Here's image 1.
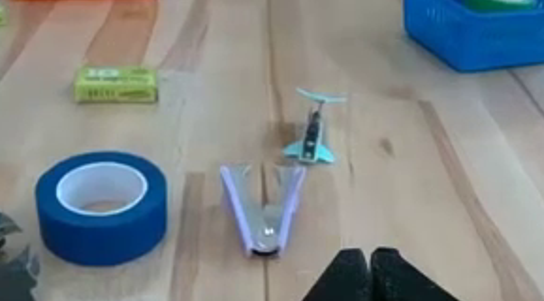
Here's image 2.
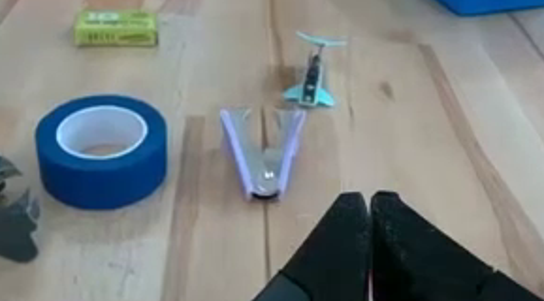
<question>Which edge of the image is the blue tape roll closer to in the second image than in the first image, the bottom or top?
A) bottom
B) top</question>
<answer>B</answer>
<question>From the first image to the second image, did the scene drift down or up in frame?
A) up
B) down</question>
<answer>A</answer>
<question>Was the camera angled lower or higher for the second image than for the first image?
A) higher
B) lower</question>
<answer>B</answer>
